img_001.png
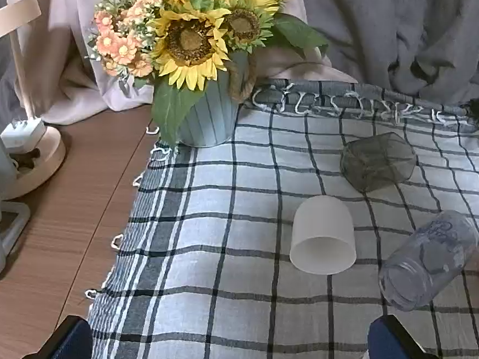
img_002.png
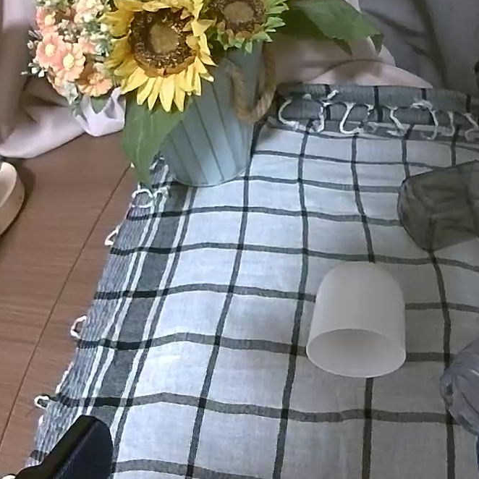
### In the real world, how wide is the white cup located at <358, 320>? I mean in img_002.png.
0.064 m

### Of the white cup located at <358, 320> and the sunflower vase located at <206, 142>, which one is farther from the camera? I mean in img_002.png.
the sunflower vase

